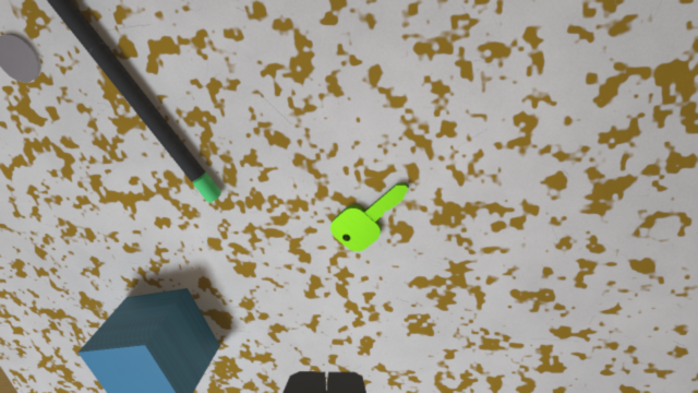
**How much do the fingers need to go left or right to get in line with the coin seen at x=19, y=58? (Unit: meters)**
0.149 meters left

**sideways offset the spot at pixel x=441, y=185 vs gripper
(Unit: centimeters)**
3.9 centimeters right

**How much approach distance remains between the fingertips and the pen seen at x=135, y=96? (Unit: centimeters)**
14.0 centimeters

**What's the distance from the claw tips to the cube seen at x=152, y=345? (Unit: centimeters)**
17.8 centimeters

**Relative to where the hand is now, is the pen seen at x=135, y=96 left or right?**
left

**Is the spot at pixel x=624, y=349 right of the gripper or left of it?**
right

